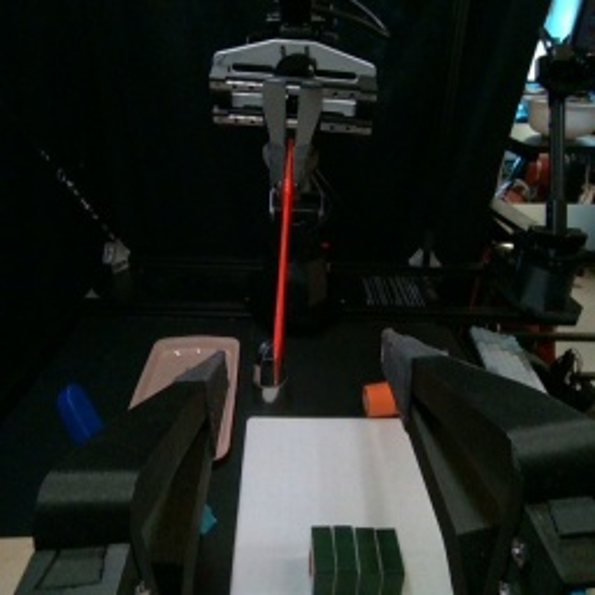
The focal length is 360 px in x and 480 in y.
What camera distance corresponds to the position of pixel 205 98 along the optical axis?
2.692 ft

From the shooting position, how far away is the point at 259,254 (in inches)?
37.22

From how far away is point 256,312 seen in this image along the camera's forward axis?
71.5cm
